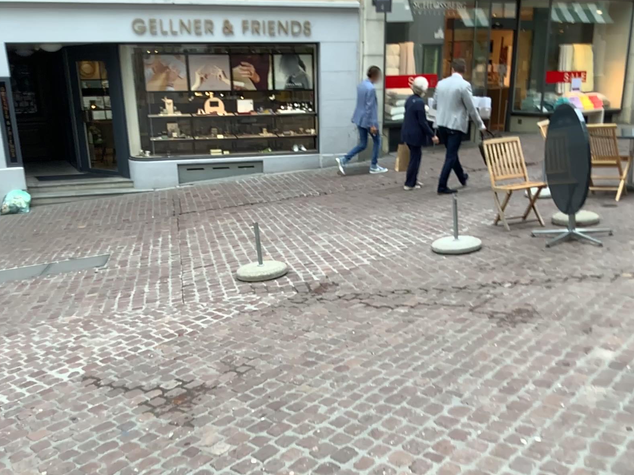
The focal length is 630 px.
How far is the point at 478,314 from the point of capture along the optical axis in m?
4.07

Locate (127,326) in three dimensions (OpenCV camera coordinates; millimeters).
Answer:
(-1393, 656, 4666)

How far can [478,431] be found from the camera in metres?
2.67

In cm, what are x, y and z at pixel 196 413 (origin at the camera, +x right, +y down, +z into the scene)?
(-60, 88, 316)

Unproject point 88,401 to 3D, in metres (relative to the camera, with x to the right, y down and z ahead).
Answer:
(-1.25, 0.90, 3.46)

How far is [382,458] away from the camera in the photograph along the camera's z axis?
100 inches

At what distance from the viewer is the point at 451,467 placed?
2.44m

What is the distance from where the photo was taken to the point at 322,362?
360cm

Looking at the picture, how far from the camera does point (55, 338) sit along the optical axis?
15.1 feet

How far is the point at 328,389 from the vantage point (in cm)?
324

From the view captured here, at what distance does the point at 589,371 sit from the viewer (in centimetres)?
310

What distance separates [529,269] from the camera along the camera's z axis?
16.0ft

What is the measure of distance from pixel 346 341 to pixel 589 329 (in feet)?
4.70

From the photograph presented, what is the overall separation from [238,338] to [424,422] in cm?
170

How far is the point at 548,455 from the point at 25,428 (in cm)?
253
